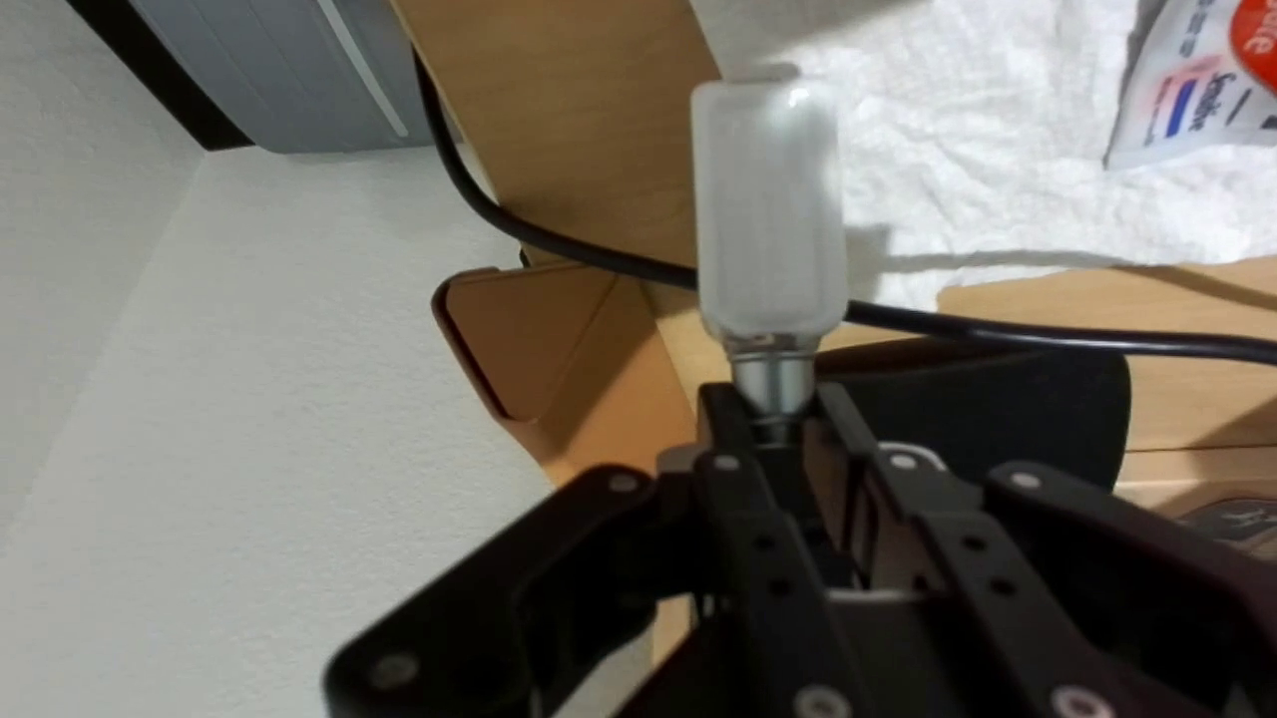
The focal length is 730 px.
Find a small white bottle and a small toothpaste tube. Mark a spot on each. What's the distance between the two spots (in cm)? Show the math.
Small white bottle: at (770, 210), depth ≈ 15.1 cm
Small toothpaste tube: at (1212, 80), depth ≈ 17.1 cm
Difference in the image plane ≈ 11.2 cm
Depth difference = 17.1 - 15.1 = 2.0 cm
Straight-line distance = √(difference in the image plane² + depth difference²) = √(11.2² + 2.0²) = 11.4 cm
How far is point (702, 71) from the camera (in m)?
0.182
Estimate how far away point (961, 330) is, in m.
0.192
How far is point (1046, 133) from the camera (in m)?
0.191
